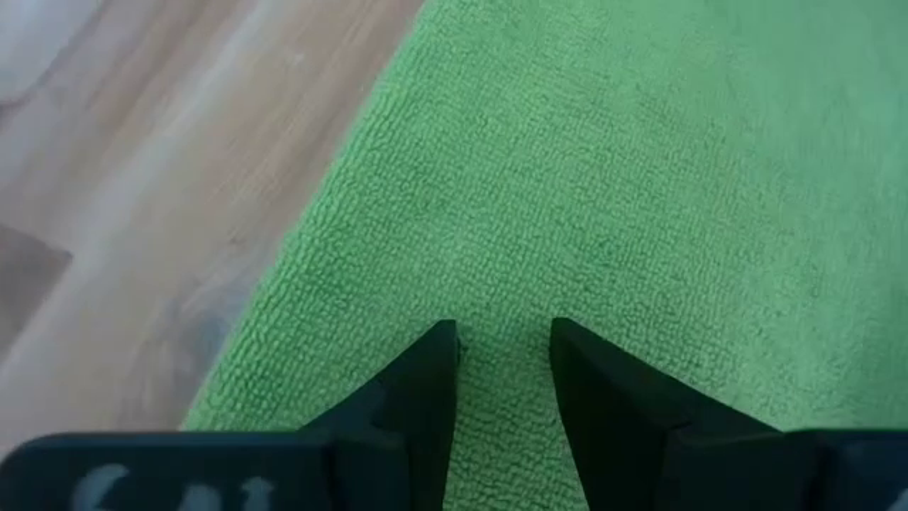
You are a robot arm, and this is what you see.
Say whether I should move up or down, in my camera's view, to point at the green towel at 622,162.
up

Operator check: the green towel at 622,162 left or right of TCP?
right

